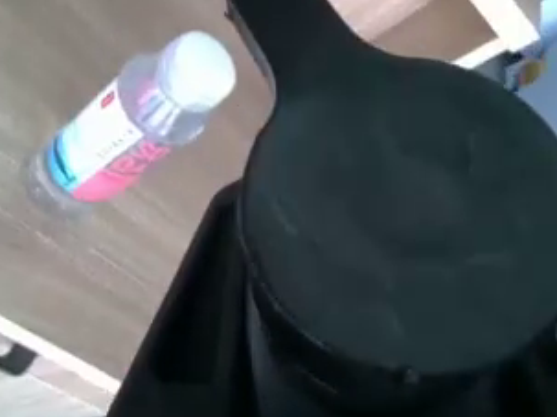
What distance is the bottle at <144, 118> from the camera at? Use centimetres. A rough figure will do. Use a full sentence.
Measured from the camera, the bottle at <144, 118> is 33 cm away.
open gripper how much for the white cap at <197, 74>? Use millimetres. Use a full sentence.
The white cap at <197, 74> is roughly 39 mm across.
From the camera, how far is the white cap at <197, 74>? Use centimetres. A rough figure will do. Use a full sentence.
From where the picture was taken, the white cap at <197, 74> is about 31 cm away.
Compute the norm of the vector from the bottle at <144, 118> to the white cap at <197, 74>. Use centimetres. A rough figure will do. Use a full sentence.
distance from the bottle at <144, 118> to the white cap at <197, 74> is roughly 4 cm
